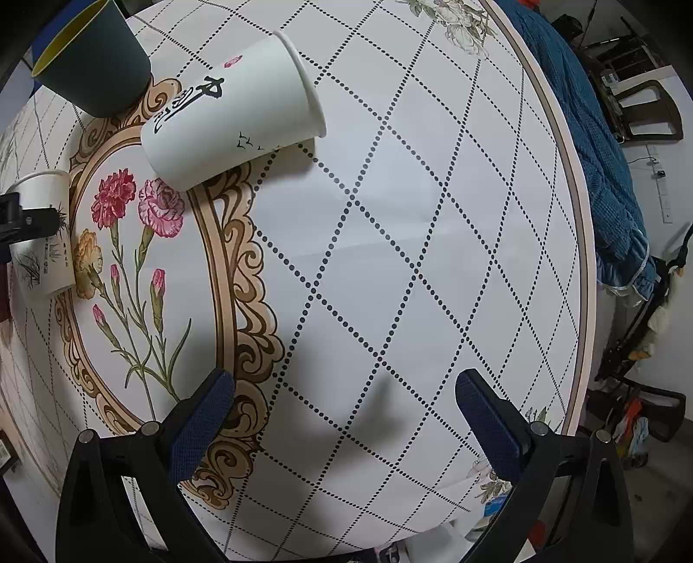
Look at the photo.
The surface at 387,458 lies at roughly 195 mm from the camera.
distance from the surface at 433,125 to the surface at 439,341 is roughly 167 mm
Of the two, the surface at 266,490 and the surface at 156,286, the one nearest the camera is the surface at 156,286.
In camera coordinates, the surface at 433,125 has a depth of 168 mm.
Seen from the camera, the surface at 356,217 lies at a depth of 169 mm.
